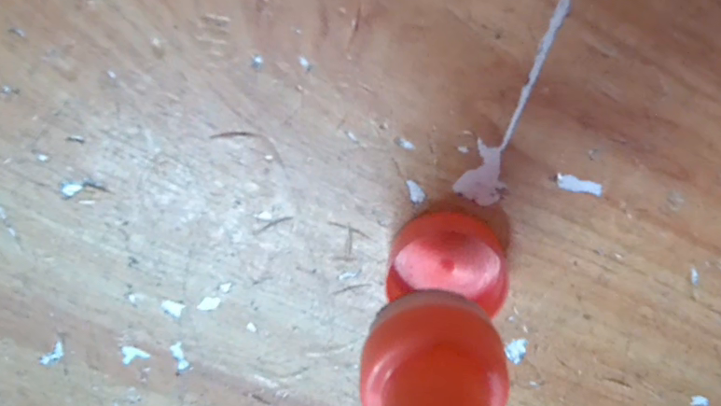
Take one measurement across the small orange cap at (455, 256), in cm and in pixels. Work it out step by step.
True span ≈ 2.4 cm
Opposite edges: (391, 247), (508, 265)
Span in pixels = √((508 − 391)² + (265 − 247)²) = 118 px
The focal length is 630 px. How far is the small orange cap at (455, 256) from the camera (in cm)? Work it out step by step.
Distance = focal length × true span ÷ span in pixels = 630 × 2.4 ÷ 118 = 12.8 cm
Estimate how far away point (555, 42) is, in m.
0.12
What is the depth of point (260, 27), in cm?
11.8
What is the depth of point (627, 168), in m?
0.13
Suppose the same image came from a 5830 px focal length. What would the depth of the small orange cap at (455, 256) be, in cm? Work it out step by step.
Distance = focal length × true span ÷ span in pixels = 5830 × 2.4 ÷ 118 = 118.6 cm
